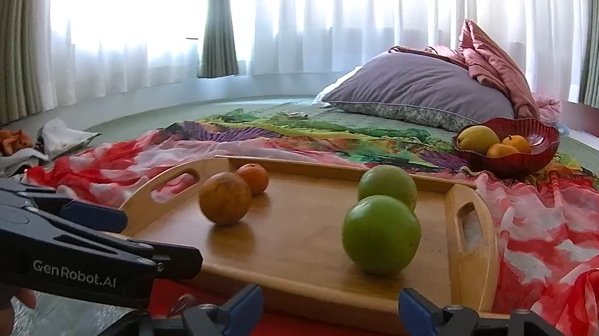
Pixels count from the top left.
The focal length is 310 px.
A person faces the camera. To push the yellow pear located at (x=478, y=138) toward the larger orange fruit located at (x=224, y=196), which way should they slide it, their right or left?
right
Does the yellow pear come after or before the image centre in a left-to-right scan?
after
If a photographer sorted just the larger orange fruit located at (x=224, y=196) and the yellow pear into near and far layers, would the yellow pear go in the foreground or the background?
the background
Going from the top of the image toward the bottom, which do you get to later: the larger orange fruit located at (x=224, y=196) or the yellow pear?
the larger orange fruit
